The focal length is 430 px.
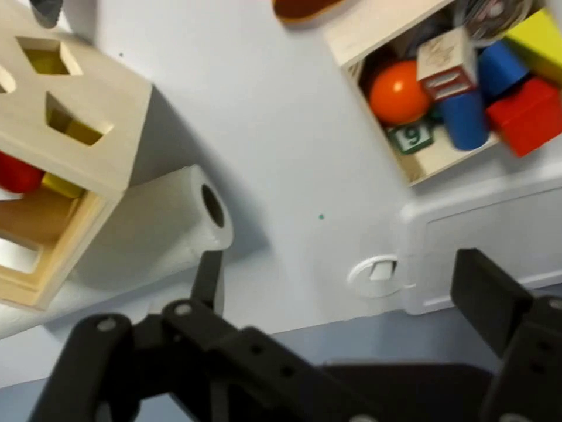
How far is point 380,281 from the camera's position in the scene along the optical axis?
55.1 cm

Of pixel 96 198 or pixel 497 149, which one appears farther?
pixel 497 149

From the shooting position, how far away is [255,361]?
87mm

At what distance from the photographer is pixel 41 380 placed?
624 mm

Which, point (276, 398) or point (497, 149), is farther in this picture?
point (497, 149)

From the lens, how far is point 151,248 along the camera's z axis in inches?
14.42

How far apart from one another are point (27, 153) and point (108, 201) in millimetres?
49

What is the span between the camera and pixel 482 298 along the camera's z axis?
0.14 m

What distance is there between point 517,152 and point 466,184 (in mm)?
136

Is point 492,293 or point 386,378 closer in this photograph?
point 386,378

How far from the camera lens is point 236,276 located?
0.52 meters

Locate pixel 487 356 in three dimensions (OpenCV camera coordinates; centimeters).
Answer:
(25.0, 17.7, 53.4)

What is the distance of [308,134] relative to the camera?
395mm

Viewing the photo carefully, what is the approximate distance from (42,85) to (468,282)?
0.844 feet

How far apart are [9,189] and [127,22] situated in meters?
0.16

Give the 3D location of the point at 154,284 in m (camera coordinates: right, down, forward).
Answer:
(-0.154, 0.090, 0.516)

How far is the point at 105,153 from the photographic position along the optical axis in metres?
0.25

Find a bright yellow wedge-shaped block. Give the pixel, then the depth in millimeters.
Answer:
[549, 51], 280 millimeters
